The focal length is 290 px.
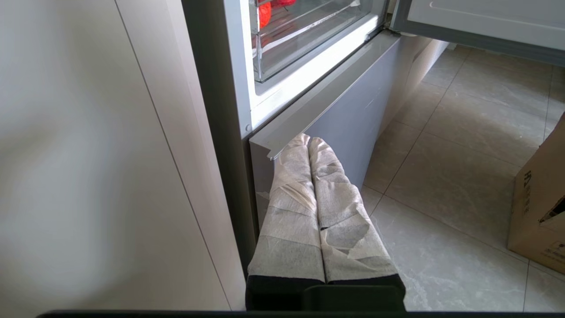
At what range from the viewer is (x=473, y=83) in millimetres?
2011

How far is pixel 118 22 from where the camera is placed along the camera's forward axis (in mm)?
239

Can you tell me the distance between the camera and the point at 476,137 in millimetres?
1632

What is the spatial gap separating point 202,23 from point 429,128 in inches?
65.24

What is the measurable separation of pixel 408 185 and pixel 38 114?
1423mm

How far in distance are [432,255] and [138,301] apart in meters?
1.107

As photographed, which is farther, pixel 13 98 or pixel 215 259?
pixel 215 259

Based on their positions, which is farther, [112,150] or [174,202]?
[174,202]

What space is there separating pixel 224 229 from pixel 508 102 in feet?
7.004

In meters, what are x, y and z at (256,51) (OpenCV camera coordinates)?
(-0.036, -0.154, 0.409)

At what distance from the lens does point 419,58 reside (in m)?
1.506

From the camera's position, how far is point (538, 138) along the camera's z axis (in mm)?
1646

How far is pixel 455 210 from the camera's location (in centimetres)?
129.4

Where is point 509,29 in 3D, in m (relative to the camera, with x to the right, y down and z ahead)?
(0.473, -0.271, 0.596)

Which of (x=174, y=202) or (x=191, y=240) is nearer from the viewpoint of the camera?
(x=174, y=202)

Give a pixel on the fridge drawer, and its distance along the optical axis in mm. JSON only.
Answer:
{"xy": [304, 42], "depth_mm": 550}

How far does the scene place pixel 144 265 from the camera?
0.402m

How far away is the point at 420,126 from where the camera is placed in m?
1.693
